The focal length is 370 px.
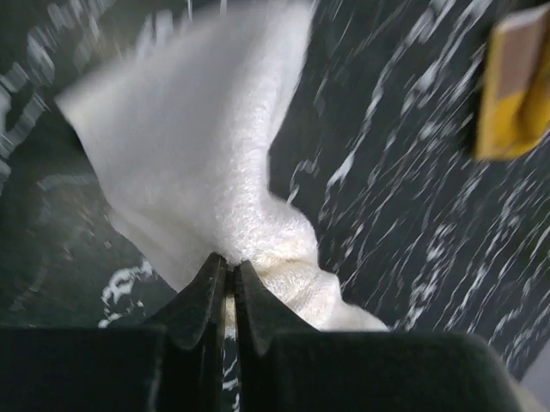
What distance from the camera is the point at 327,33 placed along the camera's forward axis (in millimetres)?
261

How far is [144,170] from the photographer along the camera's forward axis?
0.17 m

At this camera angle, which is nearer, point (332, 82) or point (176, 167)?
point (176, 167)

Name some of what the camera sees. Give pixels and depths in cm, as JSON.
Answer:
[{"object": "cloth", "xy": [221, 188], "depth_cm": 14.2}]

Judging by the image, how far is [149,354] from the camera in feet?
0.11

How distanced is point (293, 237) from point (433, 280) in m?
0.36

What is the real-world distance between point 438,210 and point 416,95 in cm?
13.7

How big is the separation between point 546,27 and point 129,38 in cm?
38.5

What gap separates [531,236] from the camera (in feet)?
1.82

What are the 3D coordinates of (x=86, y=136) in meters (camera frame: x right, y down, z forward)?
(-0.103, -0.039, 0.194)

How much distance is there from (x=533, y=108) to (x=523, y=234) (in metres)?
0.22

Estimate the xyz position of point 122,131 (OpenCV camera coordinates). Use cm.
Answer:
(-8.0, -3.9, 18.8)

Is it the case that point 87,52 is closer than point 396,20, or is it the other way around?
point 87,52

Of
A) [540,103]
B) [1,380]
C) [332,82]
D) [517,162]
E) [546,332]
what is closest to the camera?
[1,380]

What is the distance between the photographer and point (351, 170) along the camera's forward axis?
319 mm

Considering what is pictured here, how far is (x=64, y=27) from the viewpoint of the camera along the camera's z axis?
176 millimetres

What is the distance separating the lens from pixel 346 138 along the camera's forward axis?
304 millimetres

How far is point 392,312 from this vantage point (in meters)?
0.43
